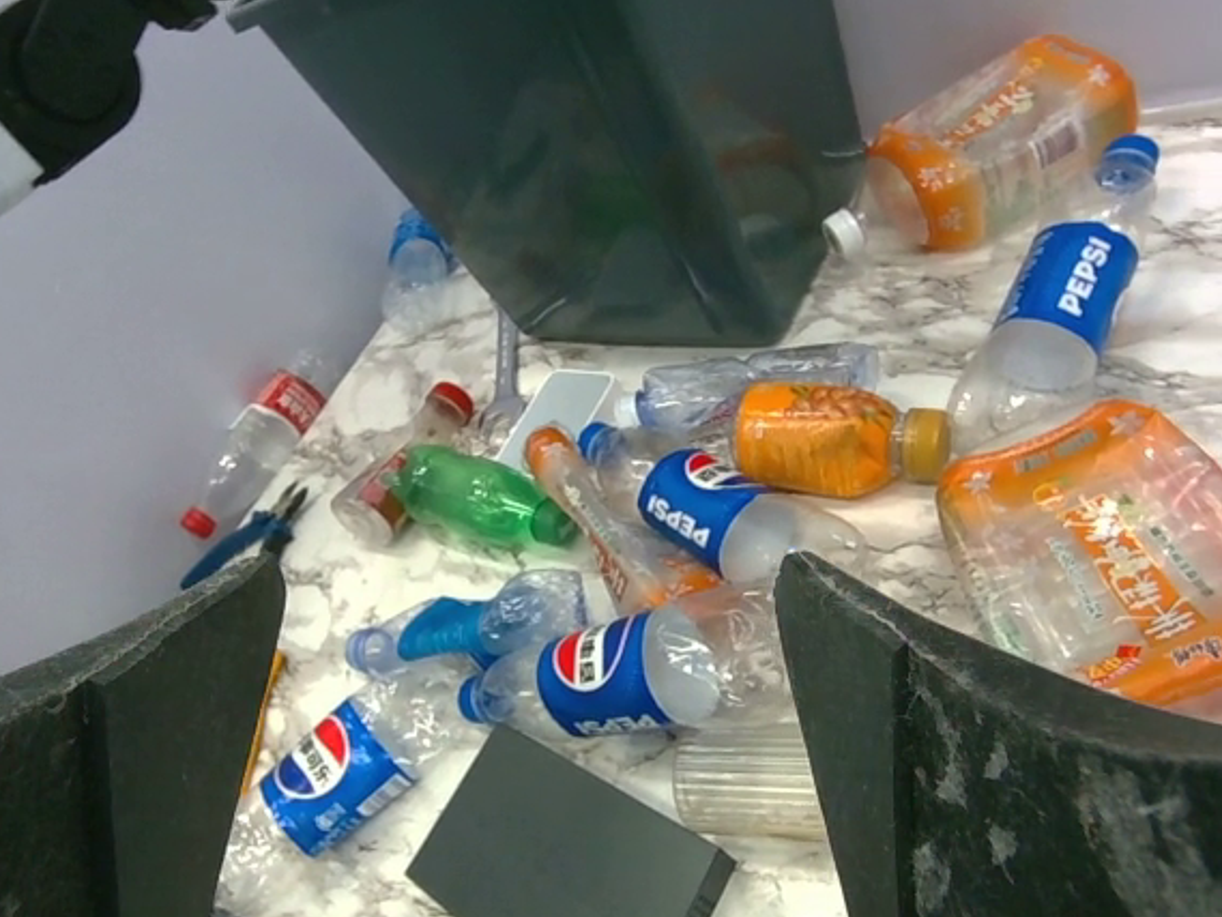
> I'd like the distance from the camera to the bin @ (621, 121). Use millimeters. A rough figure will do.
I'd say 474 mm.
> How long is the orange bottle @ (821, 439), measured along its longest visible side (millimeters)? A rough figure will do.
Somewhere around 118 mm.
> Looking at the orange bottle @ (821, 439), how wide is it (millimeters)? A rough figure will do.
Maybe 64 mm.
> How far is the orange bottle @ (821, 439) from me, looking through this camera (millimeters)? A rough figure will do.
Looks like 475 mm.
